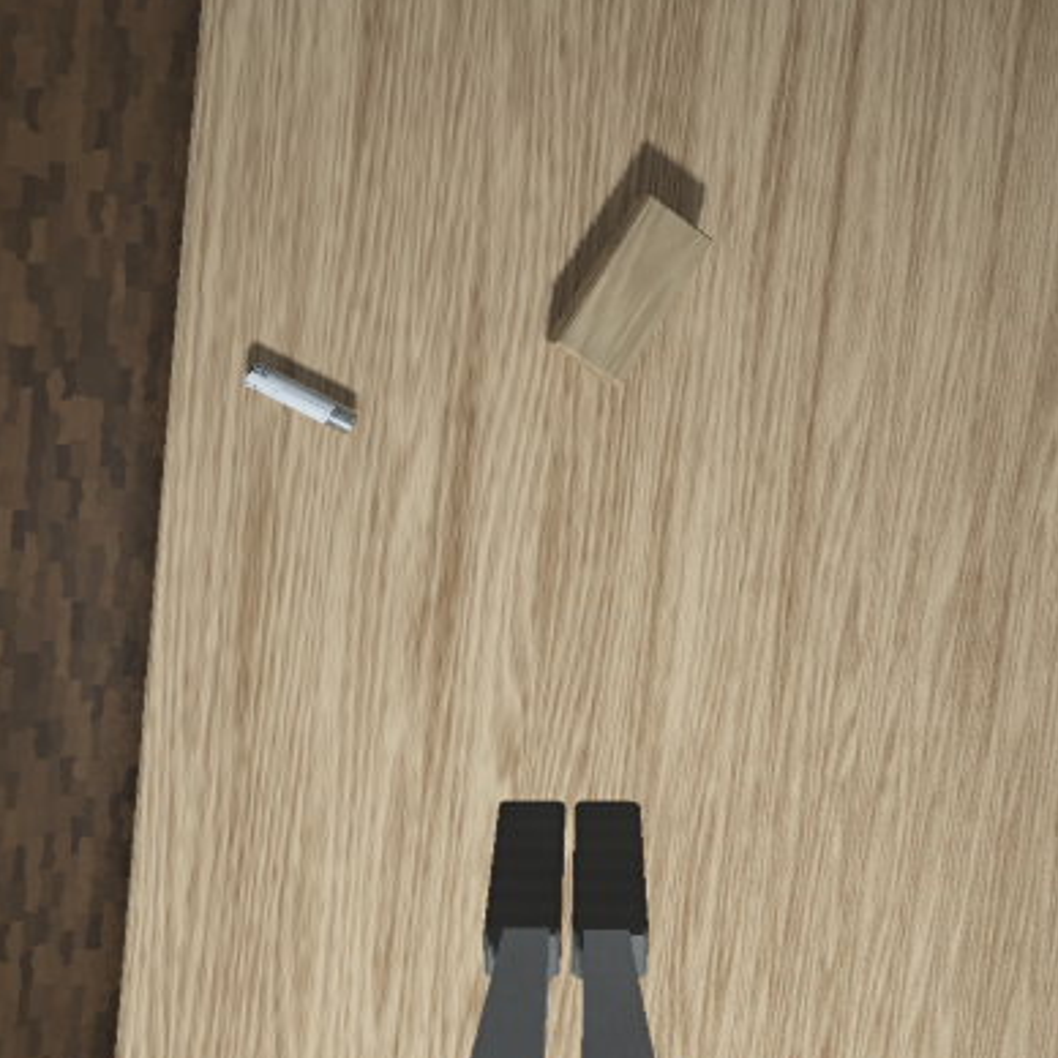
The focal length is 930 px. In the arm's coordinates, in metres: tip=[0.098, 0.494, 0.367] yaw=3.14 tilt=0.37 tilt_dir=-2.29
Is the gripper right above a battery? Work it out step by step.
Battery: at (301, 396)
Going straight down, the gripper lands at: (409, 467)
Offset right in the picture: about -0.043 m
Offset up in the picture: about 0.030 m
Picture right, in the arm's axes = (cos(yaw), sin(yaw)) = (cos(3.14), sin(3.14)) = (-1.000, 0.002)
Picture up, in the arm's axes = (-sin(yaw), cos(yaw)) = (-0.002, -1.000)
Move = offset right * picture right + offset up * picture up = -0.043 * (-1.000, 0.002) + 0.030 * (-0.002, -1.000) = (0.043, -0.030) m
Goal = tip + move = (0.098, 0.494) + (0.043, -0.030) = (0.141, 0.464) m
Length of the move = sqrt(0.043^2 + (-0.030)^2) = 0.052 m
Lined up (within 0.02 m)? 0.052 >= 0.02, so no
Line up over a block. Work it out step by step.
Block: at (628, 290)
Going straight down, the gripper lands at: (409, 467)
Offset right in the picture: about 0.088 m
Offset up in the picture: about 0.076 m
Picture right, in the arm's axes = (cos(yaw), sin(yaw)) = (cos(3.14), sin(3.14)) = (-1.000, 0.002)
Picture up, in the arm's axes = (-sin(yaw), cos(yaw)) = (-0.002, -1.000)
Move = offset right * picture right + offset up * picture up = 0.088 * (-1.000, 0.002) + 0.076 * (-0.002, -1.000) = (-0.088, -0.076) m
Goal = tip + move = (0.098, 0.494) + (-0.088, -0.076) = (0.010, 0.418) m
Length of the move = sqrt((-0.088)^2 + (-0.076)^2) = 0.116 m
Lined up before the move (within 0.02 m)? 0.116 >= 0.02, so no
